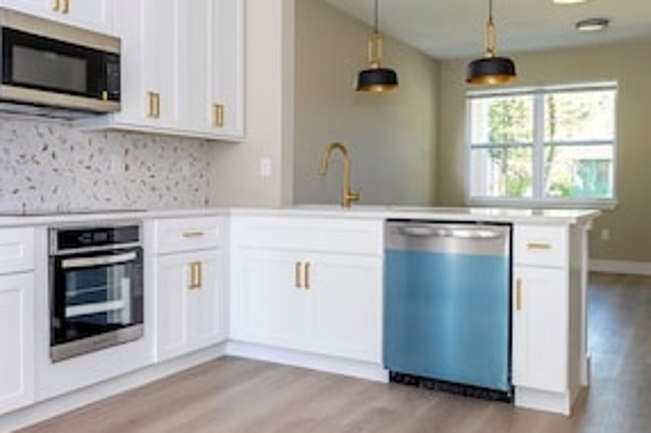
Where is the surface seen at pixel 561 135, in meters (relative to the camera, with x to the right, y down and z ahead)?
(2.78, -1.00, 8.93)

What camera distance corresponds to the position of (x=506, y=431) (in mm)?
3065

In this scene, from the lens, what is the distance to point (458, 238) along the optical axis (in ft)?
11.5

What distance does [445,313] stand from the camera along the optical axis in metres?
3.54

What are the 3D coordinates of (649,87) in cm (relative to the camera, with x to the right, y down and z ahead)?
(355, -146, 838)

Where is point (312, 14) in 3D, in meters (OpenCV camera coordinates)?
(-0.13, -1.74, 5.97)

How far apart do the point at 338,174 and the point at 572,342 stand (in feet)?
10.9

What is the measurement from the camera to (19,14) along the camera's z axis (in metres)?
2.78

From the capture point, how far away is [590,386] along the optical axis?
3.84 m

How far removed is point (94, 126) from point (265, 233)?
1.14 metres

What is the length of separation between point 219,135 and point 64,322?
1751 millimetres

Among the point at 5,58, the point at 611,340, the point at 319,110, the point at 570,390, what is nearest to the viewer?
the point at 5,58

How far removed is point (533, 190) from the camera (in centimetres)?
905

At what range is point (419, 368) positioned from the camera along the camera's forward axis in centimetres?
361

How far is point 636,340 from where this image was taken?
196 inches

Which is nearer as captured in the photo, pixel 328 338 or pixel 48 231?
pixel 48 231

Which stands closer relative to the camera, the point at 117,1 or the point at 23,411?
the point at 23,411

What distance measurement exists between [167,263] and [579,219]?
79.1 inches

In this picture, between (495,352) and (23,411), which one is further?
(495,352)

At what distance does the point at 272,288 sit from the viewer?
13.0 ft

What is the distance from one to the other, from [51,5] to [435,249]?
219 centimetres

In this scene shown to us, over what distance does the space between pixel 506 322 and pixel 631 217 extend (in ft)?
19.1

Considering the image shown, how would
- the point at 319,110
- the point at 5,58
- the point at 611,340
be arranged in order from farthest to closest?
the point at 319,110 > the point at 611,340 > the point at 5,58
